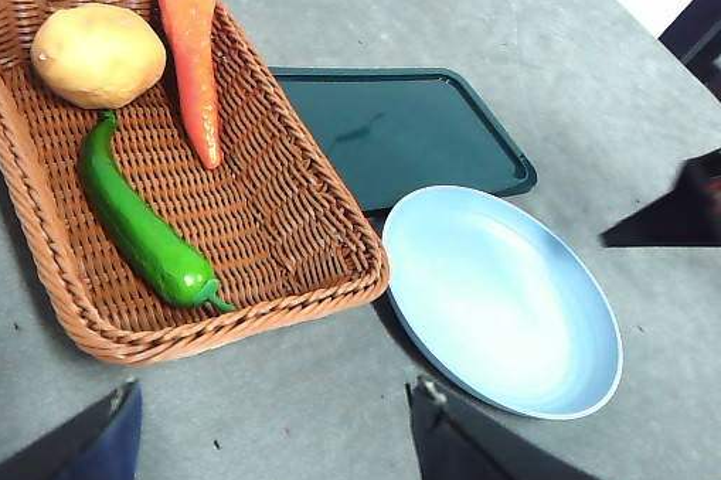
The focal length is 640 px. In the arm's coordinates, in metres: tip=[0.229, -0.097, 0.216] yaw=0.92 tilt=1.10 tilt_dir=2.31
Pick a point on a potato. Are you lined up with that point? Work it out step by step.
Potato: at (99, 55)
Where the gripper would land if it went straight down: below the image
Error right in the image ≈ -0.071 m
Error up in the image ≈ 0.291 m
Image right, in the arm's axes = (cos(yaw), sin(yaw)) = (cos(0.92), sin(0.92)) = (0.606, 0.796)
Image up, in the arm's axes = (-sin(yaw), cos(yaw)) = (-0.796, 0.606)
Move = error right × image right + error up × image up = -0.071 × (0.606, 0.796) + 0.291 × (-0.796, 0.606) = (-0.275, 0.120) m
New position = tip + move = (0.229, -0.097) + (-0.275, 0.120) = (-0.046, 0.023) m
Length of the move = √((-0.275)² + 0.120²) = 0.300 m
Lined up (within 0.02 m)? 0.300 ≥ 0.02, so no
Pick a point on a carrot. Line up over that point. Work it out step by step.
Carrot: at (193, 36)
Where the gripper would land if it went straight down: below the image
Error right in the image ≈ -0.016 m
Error up in the image ≈ 0.340 m
Image right, in the arm's axes = (cos(yaw), sin(yaw)) = (cos(0.92), sin(0.92)) = (0.606, 0.796)
Image up, in the arm's axes = (-sin(yaw), cos(yaw)) = (-0.796, 0.606)
Move = error right × image right + error up × image up = -0.016 × (0.606, 0.796) + 0.340 × (-0.796, 0.606) = (-0.280, 0.193) m
New position = tip + move = (0.229, -0.097) + (-0.280, 0.193) = (-0.051, 0.096) m
Length of the move = √((-0.280)² + 0.193²) = 0.340 m
Lined up before the move (within 0.02 m)? 0.340 ≥ 0.02, so no
